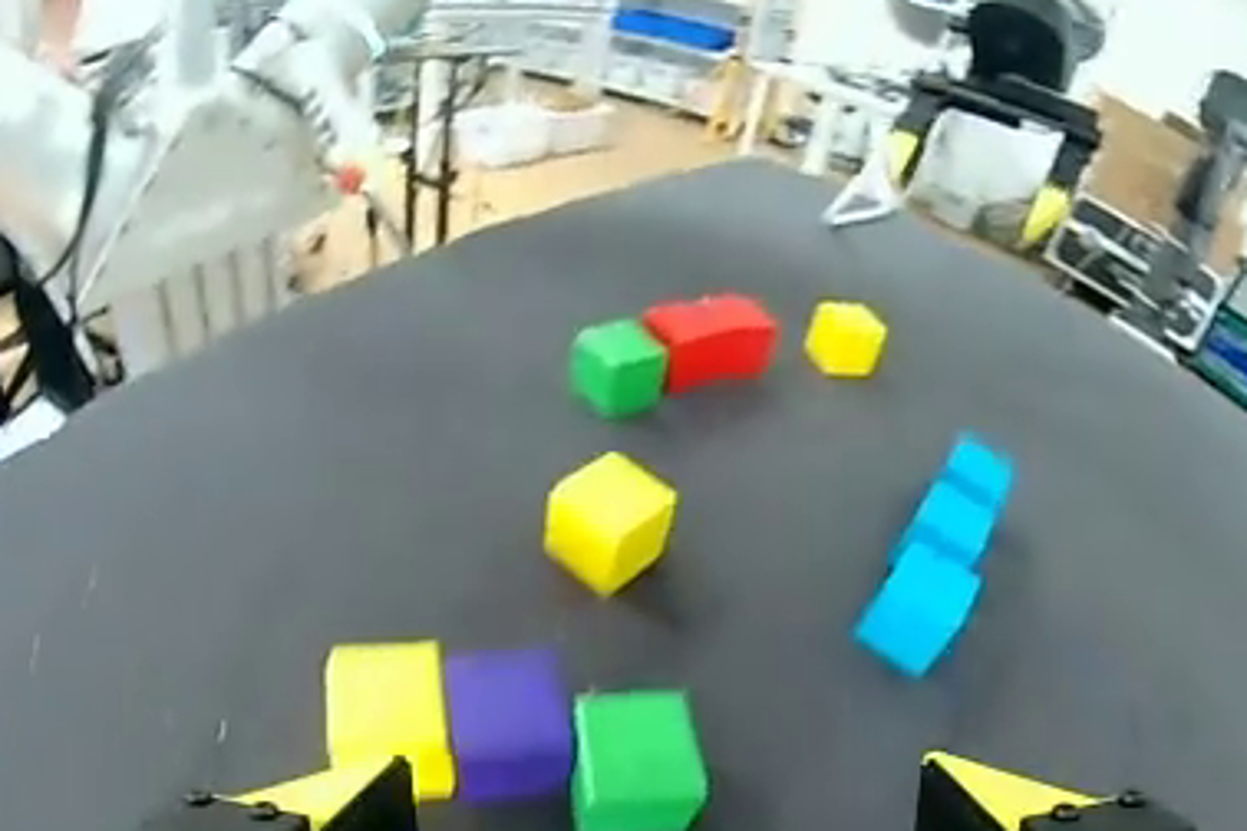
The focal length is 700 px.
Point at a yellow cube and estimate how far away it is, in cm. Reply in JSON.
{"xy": [608, 512], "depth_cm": 22.3}
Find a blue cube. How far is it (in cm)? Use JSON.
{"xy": [922, 608], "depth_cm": 22.8}
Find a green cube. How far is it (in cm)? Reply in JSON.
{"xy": [638, 743], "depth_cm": 16.7}
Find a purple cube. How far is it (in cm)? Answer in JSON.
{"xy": [512, 723], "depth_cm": 16.2}
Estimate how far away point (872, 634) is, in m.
0.243
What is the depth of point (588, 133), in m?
3.063
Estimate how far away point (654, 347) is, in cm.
30.5
